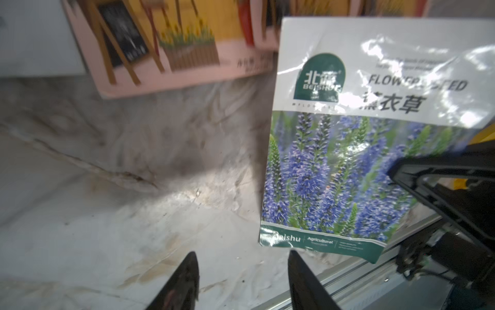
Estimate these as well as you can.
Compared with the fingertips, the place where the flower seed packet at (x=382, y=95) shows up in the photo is higher.
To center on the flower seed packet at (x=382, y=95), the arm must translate right.
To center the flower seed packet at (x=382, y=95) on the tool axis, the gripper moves 7 centimeters right and 8 centimeters up.
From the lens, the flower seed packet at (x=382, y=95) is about 9 centimeters away.
